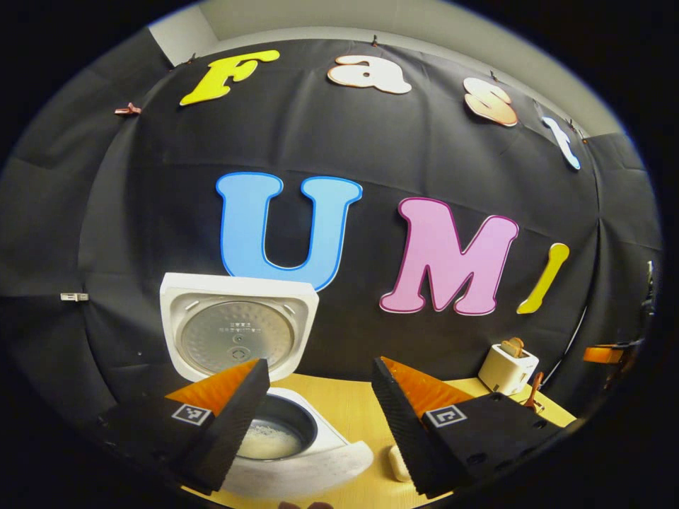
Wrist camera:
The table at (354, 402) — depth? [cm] 51.6 centimetres
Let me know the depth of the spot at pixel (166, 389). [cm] 49.6 centimetres
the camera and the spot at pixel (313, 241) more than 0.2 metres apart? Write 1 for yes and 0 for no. 1
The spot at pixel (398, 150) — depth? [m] 0.478 metres
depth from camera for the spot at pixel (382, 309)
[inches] 21.3 inches
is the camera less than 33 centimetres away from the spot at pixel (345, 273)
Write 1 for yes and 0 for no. 0
